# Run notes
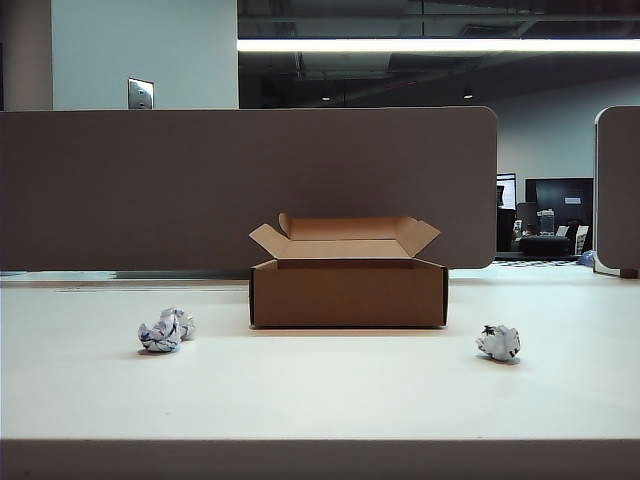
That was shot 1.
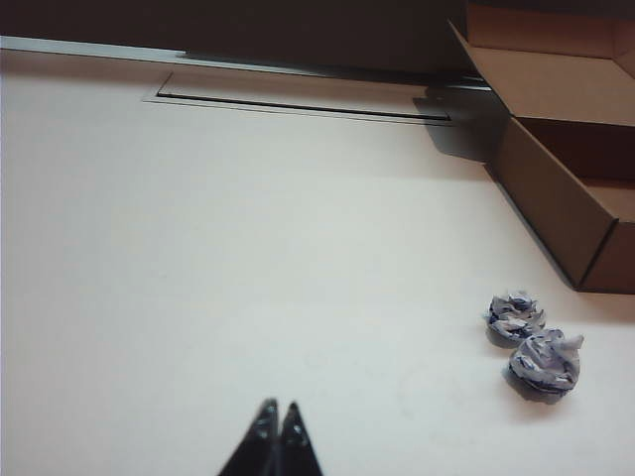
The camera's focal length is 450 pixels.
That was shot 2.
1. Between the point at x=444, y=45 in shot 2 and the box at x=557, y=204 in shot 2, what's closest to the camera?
The box at x=557, y=204 in shot 2 is closer to the camera.
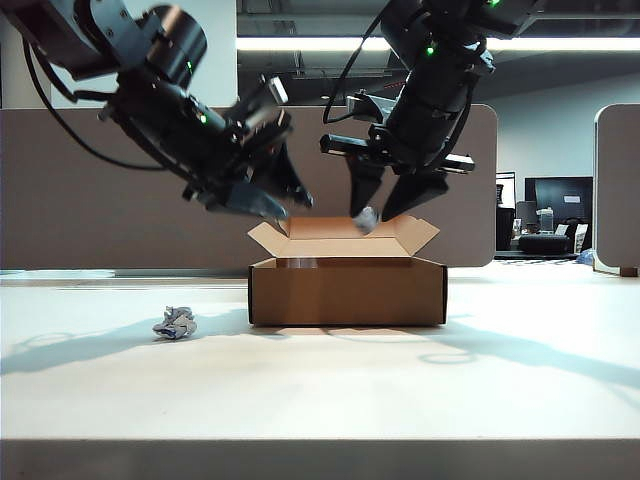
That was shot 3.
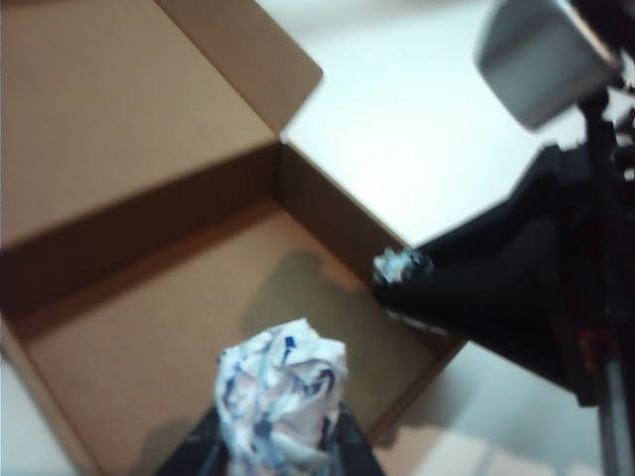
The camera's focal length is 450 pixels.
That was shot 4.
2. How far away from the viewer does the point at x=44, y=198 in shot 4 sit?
That's 24.8 cm.
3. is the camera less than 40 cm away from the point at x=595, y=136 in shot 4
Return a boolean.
true
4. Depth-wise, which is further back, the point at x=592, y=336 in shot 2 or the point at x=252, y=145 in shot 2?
The point at x=252, y=145 in shot 2 sits farther back.
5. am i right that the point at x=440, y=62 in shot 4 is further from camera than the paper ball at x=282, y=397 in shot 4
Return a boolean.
true
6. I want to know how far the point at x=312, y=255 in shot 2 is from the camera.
Roughly 34.0 cm from the viewpoint.
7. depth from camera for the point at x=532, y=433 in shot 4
Approximately 29.7 cm.
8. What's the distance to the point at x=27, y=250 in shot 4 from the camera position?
It's 23.7 cm away.
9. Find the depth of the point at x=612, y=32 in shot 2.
The point at x=612, y=32 in shot 2 sits about 60.1 cm away.
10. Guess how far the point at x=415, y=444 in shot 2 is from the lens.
Somewhere near 22.6 cm.
